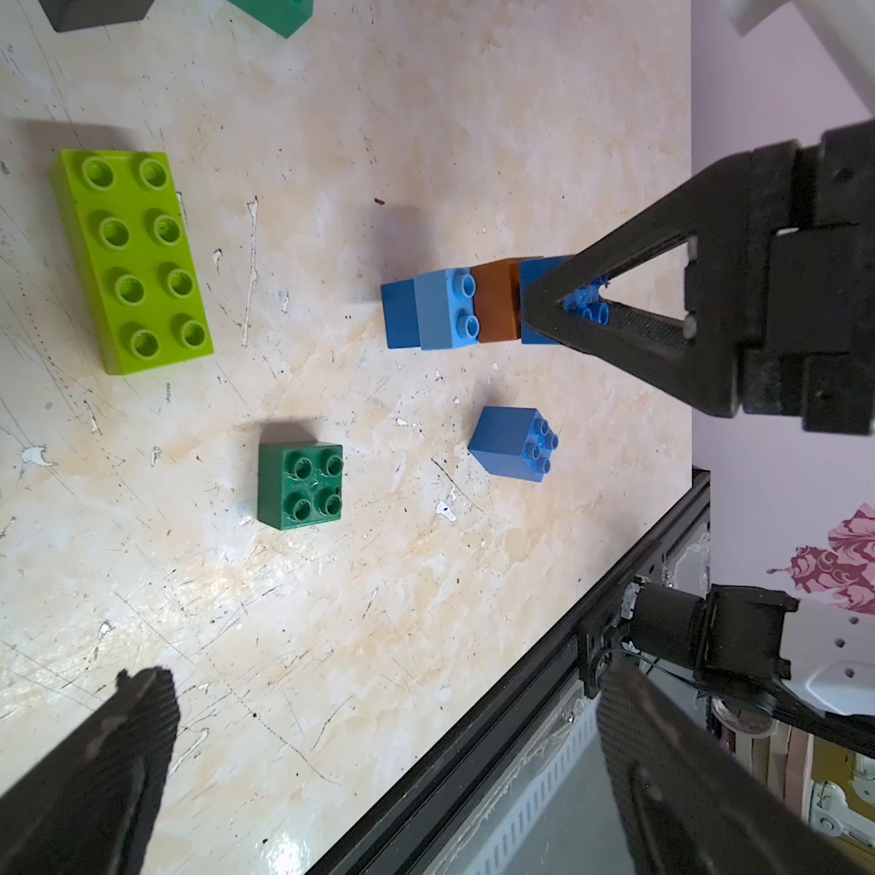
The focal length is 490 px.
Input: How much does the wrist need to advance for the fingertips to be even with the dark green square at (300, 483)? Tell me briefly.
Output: 108 millimeters or so.
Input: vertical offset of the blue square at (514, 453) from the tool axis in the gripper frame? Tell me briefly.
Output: Go 59 millimeters down.
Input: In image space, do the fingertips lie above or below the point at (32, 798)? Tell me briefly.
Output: In the camera image, the fingertips are above the point at (32, 798).
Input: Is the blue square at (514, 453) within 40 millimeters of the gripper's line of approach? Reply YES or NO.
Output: NO
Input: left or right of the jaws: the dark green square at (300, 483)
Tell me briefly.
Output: Looks like left.
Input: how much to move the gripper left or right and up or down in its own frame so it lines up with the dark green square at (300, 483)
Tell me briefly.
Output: Shift 34 millimeters to the left and 25 millimeters down.
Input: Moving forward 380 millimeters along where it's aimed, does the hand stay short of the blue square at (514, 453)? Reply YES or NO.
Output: NO
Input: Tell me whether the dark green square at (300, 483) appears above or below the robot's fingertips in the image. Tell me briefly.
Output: In the image, the dark green square at (300, 483) is above the robot's fingertips.
